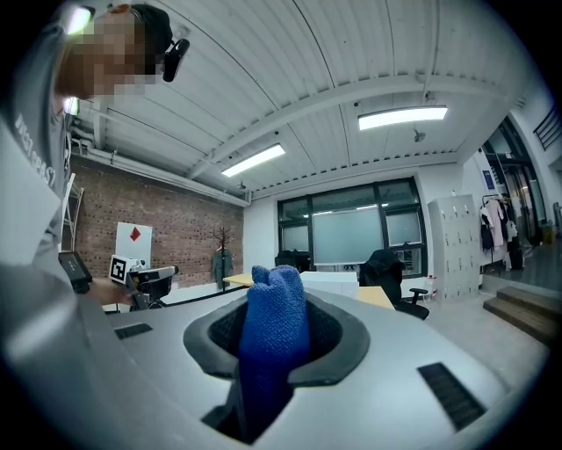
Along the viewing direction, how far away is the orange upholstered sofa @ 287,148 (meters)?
can't see any orange upholstered sofa
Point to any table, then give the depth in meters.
379,297, 0.92m
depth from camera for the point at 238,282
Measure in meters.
approximately 1.88m
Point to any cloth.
274,321
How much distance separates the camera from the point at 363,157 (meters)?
approximately 2.34m
